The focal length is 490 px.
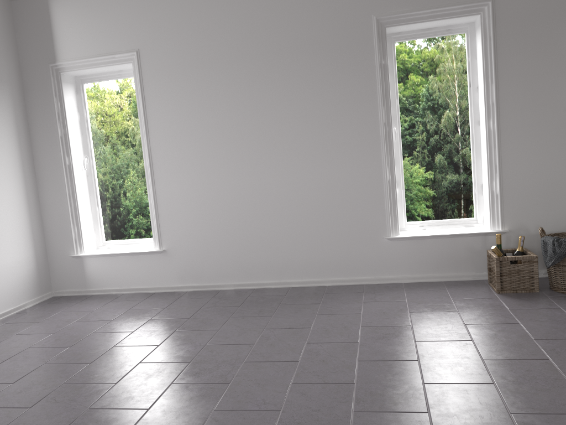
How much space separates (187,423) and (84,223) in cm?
293

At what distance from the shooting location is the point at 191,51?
4028 millimetres

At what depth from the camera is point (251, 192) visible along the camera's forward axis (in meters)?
4.08

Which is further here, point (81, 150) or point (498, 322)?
point (81, 150)

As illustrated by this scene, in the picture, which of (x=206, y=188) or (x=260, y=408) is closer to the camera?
(x=260, y=408)

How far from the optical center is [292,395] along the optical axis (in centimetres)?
221

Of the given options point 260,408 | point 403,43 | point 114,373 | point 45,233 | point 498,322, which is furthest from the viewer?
point 45,233

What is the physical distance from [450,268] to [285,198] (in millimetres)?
1423

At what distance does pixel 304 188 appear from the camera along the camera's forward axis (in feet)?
13.1

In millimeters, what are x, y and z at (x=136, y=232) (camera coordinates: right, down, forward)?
(-1381, 190, 4614)

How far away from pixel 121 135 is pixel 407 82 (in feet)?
8.45

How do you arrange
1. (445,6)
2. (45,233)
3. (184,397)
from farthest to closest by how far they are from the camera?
(45,233), (445,6), (184,397)

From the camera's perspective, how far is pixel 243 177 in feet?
13.4

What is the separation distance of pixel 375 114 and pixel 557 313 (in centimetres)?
187

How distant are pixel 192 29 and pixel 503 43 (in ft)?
7.89

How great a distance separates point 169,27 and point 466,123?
2.54 meters

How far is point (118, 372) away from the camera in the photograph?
2645 millimetres

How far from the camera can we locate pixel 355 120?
3849mm

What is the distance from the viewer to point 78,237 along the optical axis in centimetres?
446

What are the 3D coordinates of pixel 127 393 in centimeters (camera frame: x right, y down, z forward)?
(-76, 88, 239)

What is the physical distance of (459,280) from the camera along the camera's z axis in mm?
3824

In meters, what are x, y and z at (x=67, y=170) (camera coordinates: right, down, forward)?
(-1.92, -0.37, 4.38)

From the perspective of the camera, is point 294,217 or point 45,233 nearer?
point 294,217
